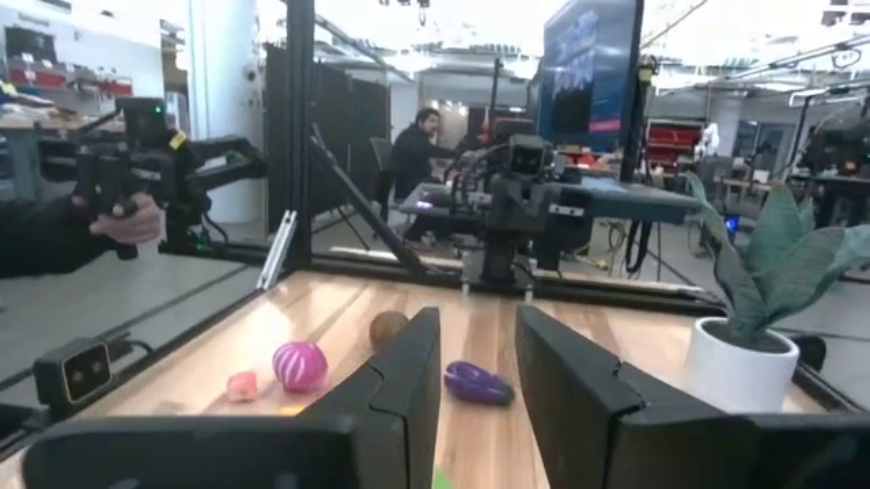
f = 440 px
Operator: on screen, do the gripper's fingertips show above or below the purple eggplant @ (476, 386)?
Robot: In the image, the gripper's fingertips are above the purple eggplant @ (476, 386).
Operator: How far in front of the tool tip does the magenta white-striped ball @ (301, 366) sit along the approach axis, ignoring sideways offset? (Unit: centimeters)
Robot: Looks like 25.7 centimeters.
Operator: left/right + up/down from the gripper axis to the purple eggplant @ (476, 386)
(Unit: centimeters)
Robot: It's 2.8 centimeters right and 22.6 centimeters down in the gripper's frame.
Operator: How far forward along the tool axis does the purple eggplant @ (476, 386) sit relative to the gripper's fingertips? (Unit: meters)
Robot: Estimated 0.265 meters.
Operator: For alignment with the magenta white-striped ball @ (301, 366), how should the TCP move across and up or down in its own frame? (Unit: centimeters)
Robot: Move 14.1 centimeters left and 19.7 centimeters down.
